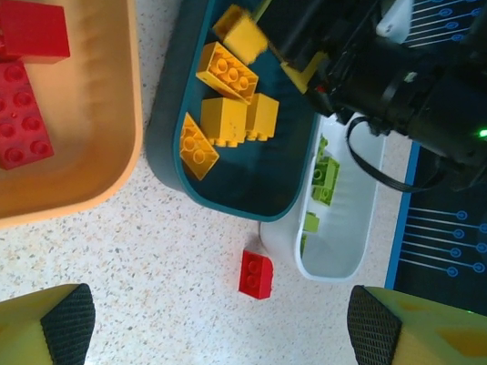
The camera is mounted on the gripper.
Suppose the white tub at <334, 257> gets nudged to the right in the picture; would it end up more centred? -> no
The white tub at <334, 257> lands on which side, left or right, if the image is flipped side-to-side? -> left
